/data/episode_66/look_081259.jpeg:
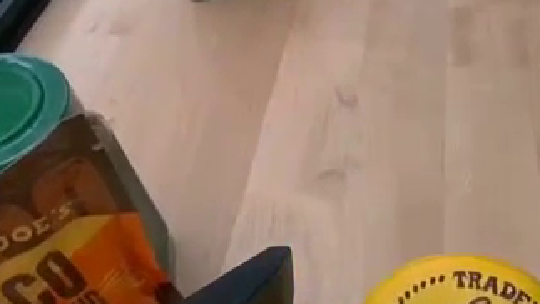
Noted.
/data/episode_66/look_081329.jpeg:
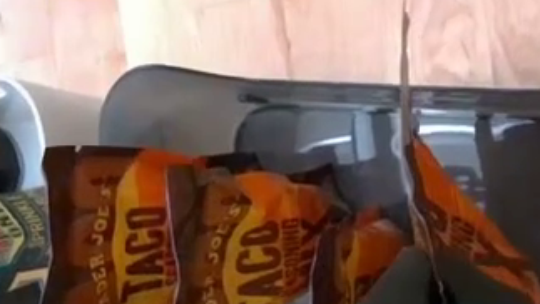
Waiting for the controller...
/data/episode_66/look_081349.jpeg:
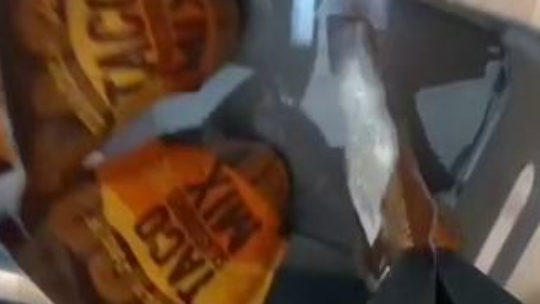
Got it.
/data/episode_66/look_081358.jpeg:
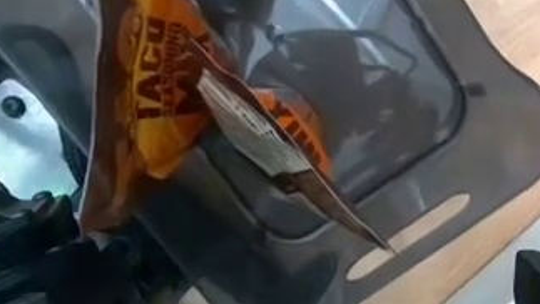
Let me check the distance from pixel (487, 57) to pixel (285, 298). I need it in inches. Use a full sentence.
The actual distance between pixel (487, 57) and pixel (285, 298) is close to 8.2 in.
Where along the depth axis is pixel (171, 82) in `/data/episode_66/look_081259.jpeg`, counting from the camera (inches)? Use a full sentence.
Pixel (171, 82) in `/data/episode_66/look_081259.jpeg` appears at a camera distance of 12.5 in.
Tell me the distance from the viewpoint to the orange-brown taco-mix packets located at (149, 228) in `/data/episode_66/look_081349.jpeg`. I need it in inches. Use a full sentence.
The orange-brown taco-mix packets located at (149, 228) in `/data/episode_66/look_081349.jpeg` sits 7.0 in from the camera.
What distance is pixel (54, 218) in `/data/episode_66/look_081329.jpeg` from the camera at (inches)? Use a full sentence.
The distance between the lens and pixel (54, 218) in `/data/episode_66/look_081329.jpeg` is 6.8 in.
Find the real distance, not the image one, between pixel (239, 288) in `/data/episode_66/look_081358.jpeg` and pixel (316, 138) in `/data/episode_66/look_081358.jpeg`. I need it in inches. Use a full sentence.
A straight line from pixel (239, 288) in `/data/episode_66/look_081358.jpeg` to pixel (316, 138) in `/data/episode_66/look_081358.jpeg` would be 3.3 in long.
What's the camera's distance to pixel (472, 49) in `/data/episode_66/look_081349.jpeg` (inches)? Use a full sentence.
The z-distance from the camera to pixel (472, 49) in `/data/episode_66/look_081349.jpeg` is 8.4 in.
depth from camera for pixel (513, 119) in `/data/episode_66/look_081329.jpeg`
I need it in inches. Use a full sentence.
The range from the camera to pixel (513, 119) in `/data/episode_66/look_081329.jpeg` is 8.6 in.
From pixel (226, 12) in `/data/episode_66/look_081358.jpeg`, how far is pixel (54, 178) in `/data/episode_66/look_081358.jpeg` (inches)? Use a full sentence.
distance from pixel (226, 12) in `/data/episode_66/look_081358.jpeg` to pixel (54, 178) in `/data/episode_66/look_081358.jpeg` is roughly 4.1 in
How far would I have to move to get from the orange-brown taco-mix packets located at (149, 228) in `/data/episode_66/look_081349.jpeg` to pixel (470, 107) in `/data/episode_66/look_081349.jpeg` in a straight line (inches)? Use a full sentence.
From the orange-brown taco-mix packets located at (149, 228) in `/data/episode_66/look_081349.jpeg` to pixel (470, 107) in `/data/episode_66/look_081349.jpeg` it is 5.4 in.
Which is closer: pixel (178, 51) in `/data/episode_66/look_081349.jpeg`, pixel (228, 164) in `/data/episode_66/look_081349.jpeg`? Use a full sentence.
Of the two, pixel (178, 51) in `/data/episode_66/look_081349.jpeg` and pixel (228, 164) in `/data/episode_66/look_081349.jpeg`, the one nearest the camera is pixel (178, 51) in `/data/episode_66/look_081349.jpeg`.
